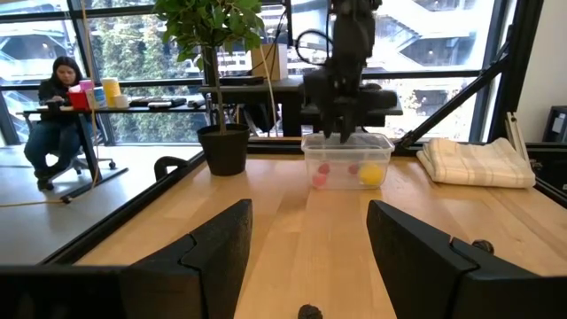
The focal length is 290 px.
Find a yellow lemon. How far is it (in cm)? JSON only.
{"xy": [370, 173], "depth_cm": 53.5}
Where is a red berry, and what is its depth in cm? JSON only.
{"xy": [323, 169], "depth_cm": 54.1}
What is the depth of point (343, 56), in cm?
42.0
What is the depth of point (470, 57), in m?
2.580
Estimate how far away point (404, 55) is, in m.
2.627
